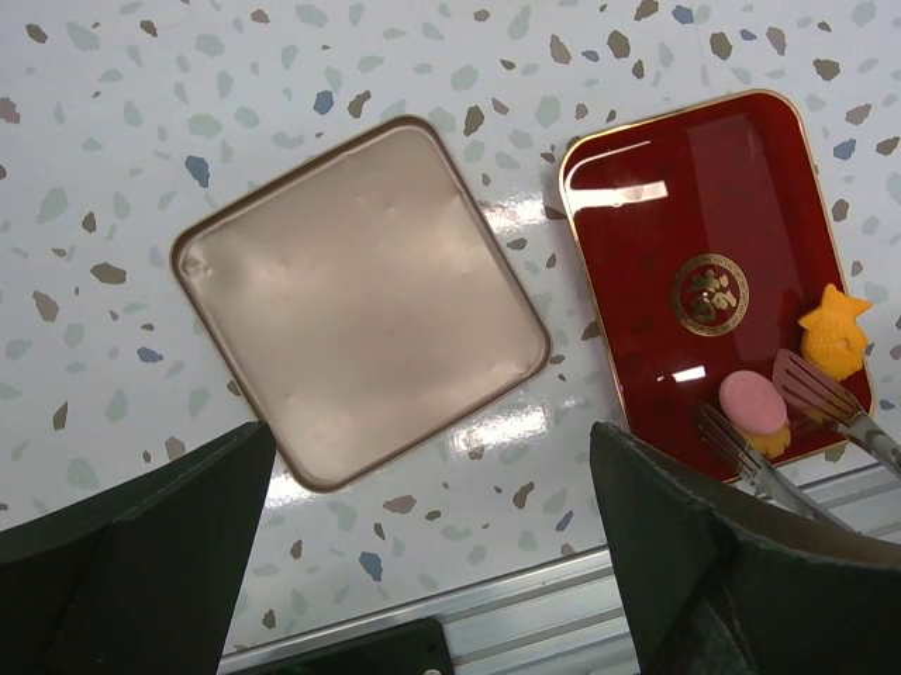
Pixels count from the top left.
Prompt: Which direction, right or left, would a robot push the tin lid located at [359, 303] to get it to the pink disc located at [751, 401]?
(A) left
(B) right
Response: (B)

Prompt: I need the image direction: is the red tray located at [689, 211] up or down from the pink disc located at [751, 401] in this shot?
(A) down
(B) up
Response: (B)

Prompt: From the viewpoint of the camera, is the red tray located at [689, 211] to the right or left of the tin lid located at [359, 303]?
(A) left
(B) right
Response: (B)

